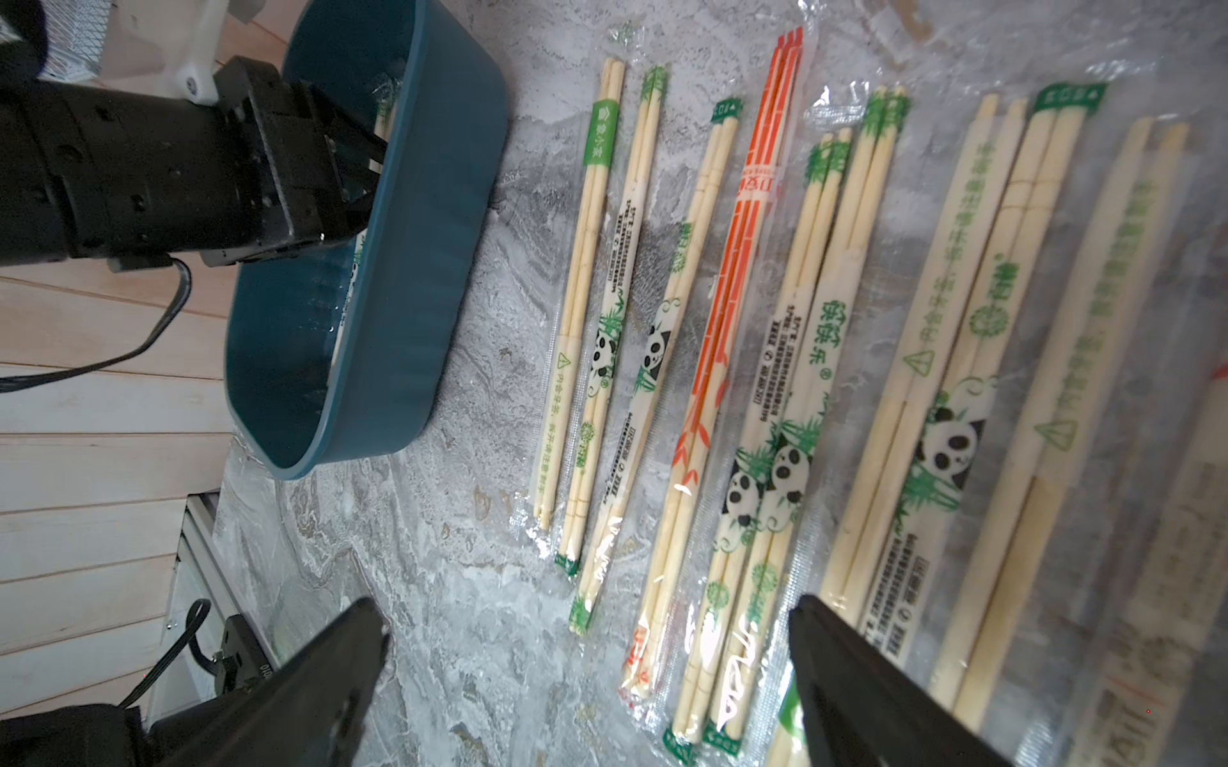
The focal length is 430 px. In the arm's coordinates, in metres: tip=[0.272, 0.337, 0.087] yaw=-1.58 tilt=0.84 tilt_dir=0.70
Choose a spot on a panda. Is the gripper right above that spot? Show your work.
Panda: at (948, 443)
Where the gripper would land: (713, 558)
Gap right in the image ≈ 0.068 m
Gap up in the image ≈ 0.038 m
Image right, in the arm's axes = (cos(yaw), sin(yaw)) = (cos(-1.58), sin(-1.58)) = (-0.009, -1.000)
Image up, in the arm's axes = (-sin(yaw), cos(yaw)) = (1.000, -0.009)
Move = gap right × image right + gap up × image up = 0.068 × (-0.009, -1.000) + 0.038 × (1.000, -0.009) = (0.037, -0.068) m
New position = tip + move = (0.272, 0.337) + (0.037, -0.068) = (0.309, 0.269) m
Length of the move = √(0.037² + (-0.068)²) = 0.077 m
Lined up (within 0.02 m)? 0.077 ≥ 0.02, so no
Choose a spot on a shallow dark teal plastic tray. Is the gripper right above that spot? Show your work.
Shallow dark teal plastic tray: at (288, 305)
Where the gripper would land: (713, 558)
Gap right in the image ≈ -0.284 m
Gap up in the image ≈ 0.126 m
Image right, in the arm's axes = (cos(yaw), sin(yaw)) = (cos(-1.58), sin(-1.58)) = (-0.009, -1.000)
Image up, in the arm's axes = (-sin(yaw), cos(yaw)) = (1.000, -0.009)
Move = gap right × image right + gap up × image up = -0.284 × (-0.009, -1.000) + 0.126 × (1.000, -0.009) = (0.129, 0.283) m
New position = tip + move = (0.272, 0.337) + (0.129, 0.283) = (0.401, 0.620) m
Length of the move = √(0.129² + 0.283²) = 0.311 m
Lined up (within 0.02 m)? 0.311 ≥ 0.02, so no
